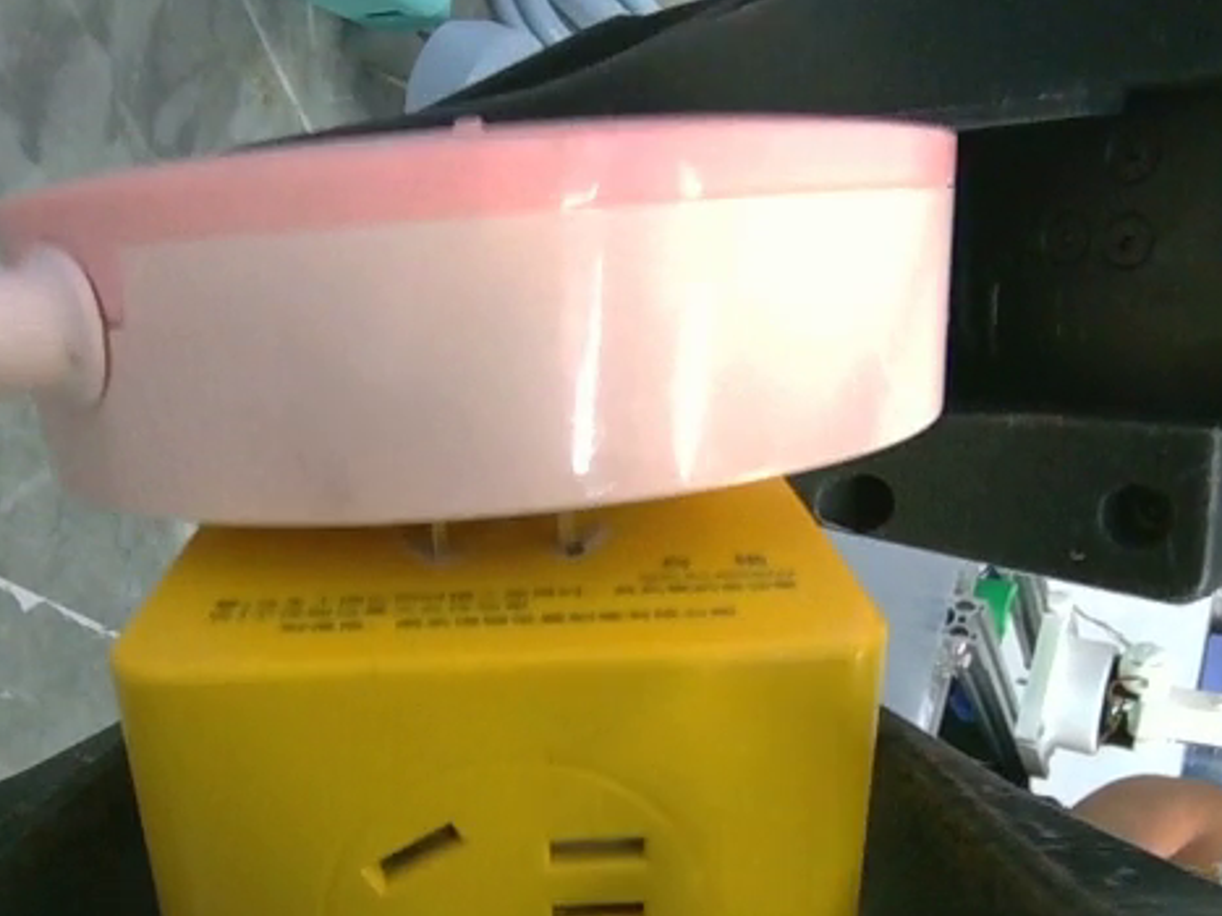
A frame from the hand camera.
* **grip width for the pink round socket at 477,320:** 2.6 centimetres.
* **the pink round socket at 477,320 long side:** 6.8 centimetres.
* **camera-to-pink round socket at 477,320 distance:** 7.7 centimetres.
